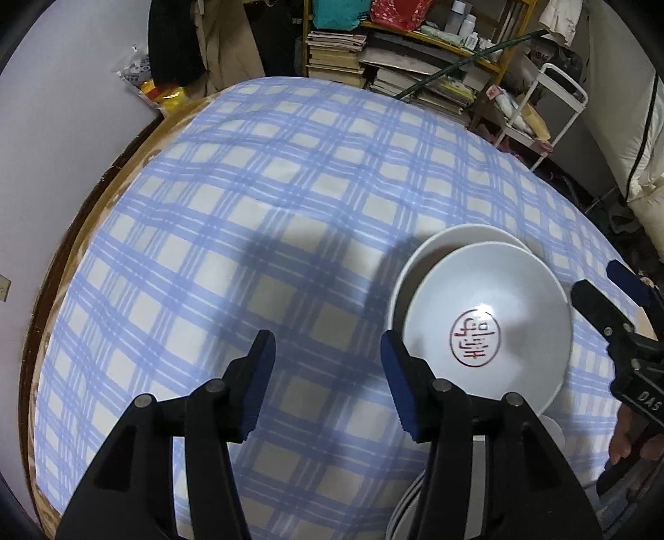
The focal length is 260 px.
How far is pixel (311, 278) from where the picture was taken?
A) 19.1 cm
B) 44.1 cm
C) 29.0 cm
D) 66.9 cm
A

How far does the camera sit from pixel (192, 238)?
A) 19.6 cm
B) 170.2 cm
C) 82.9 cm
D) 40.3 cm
A

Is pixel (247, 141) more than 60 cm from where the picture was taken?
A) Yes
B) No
B

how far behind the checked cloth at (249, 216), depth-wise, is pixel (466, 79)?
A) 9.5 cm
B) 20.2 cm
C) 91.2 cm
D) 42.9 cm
D

